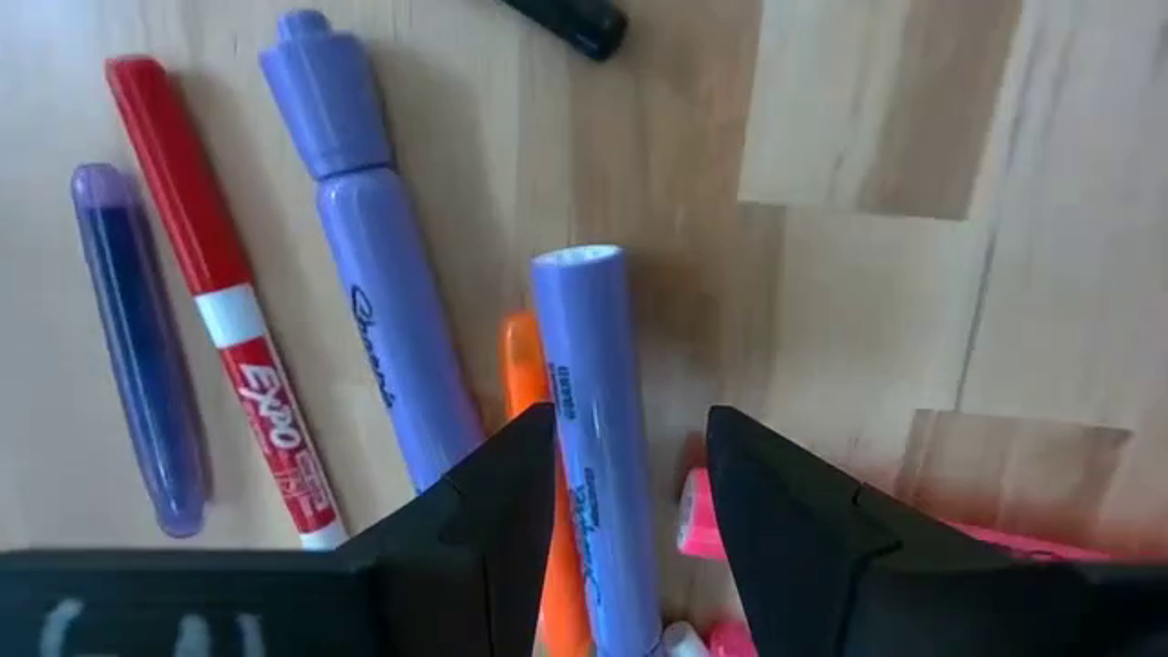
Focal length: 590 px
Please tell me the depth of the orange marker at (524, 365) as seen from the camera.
Depth: 12.4 centimetres.
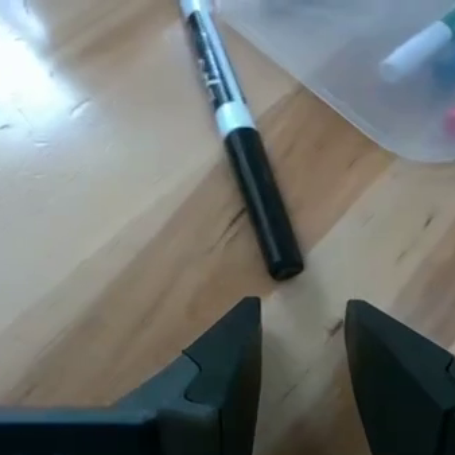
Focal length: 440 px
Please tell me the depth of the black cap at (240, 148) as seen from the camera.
Depth: 13.4 centimetres.
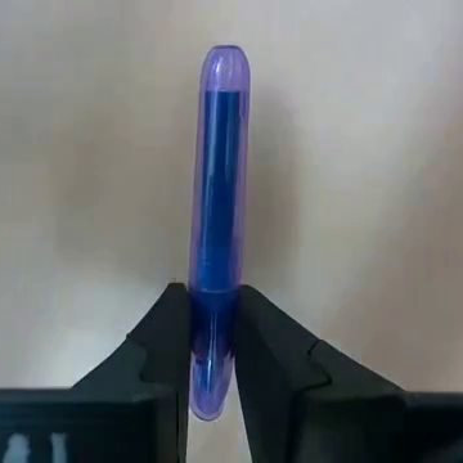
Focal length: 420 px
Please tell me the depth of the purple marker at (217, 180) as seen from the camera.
Depth: 8.4 centimetres.
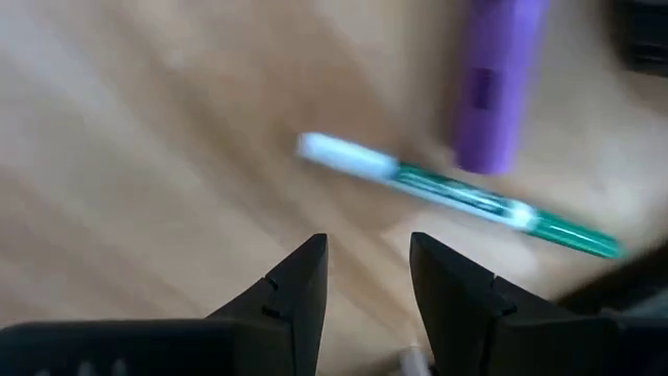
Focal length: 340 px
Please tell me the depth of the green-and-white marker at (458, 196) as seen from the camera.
Depth: 12.5 centimetres.
